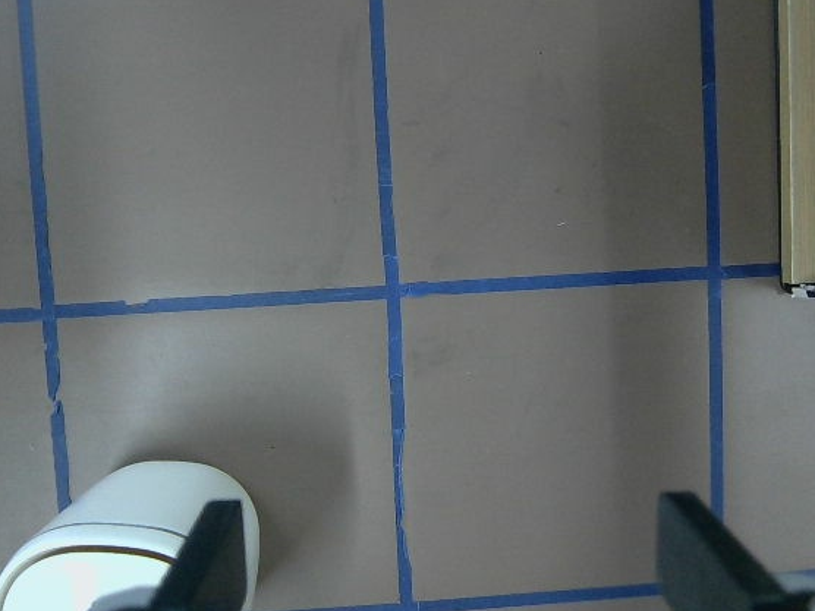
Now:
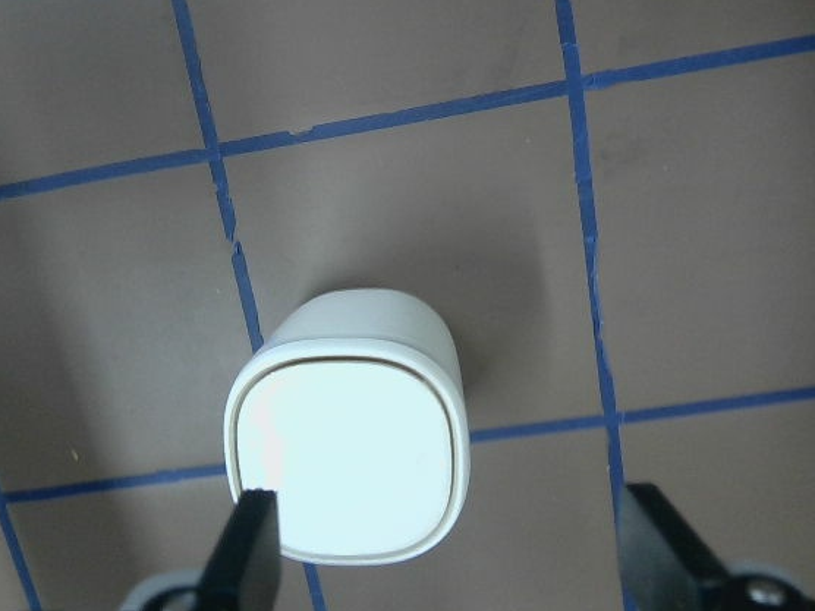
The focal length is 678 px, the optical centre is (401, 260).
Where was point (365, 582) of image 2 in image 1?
out of view
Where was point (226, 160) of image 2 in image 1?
[60, 321]
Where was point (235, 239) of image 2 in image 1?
[56, 398]
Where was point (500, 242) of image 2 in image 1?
[315, 426]
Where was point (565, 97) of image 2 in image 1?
[383, 300]
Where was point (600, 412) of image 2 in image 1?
[397, 601]
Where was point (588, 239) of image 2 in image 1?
[396, 431]
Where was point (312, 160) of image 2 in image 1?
[144, 331]
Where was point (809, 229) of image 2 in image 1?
[592, 440]
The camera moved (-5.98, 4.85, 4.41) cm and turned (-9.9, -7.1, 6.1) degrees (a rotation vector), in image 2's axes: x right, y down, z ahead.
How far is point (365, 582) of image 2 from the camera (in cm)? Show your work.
Same point in image 1: out of view, so can't triangulate
Depth ≈ 53.6 cm
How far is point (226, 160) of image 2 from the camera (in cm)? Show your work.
Same point in image 1: (60, 321)
Lens distortion: small
With the camera's turn undone = (60, 321) rotated by (9.9, 7.1, -6.1) degrees = (163, 233)
Parallax in y = 233 − 160 = 73 px
Pixels from centre = 233 − 260 = -27 px
Depth = (focal length × move down − pixels from centre × move ahead) / parallax = (678 × 4.85 − (-27) × 4.41) / 73 = (3288.3 − (-119.07)) / 73 = 3407.37 / 73 = 46.7 cm
